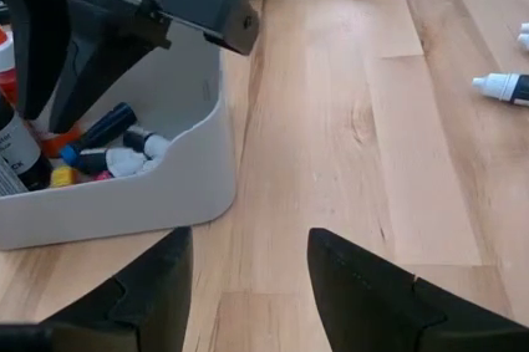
Input: which one closer to gripper, the small bottle at (527, 90) or the grey plastic bin at (181, 194)? Reply in plain English.
Output: Of the small bottle at (527, 90) and the grey plastic bin at (181, 194), the manipulator's fingertips sit nearer to the grey plastic bin.
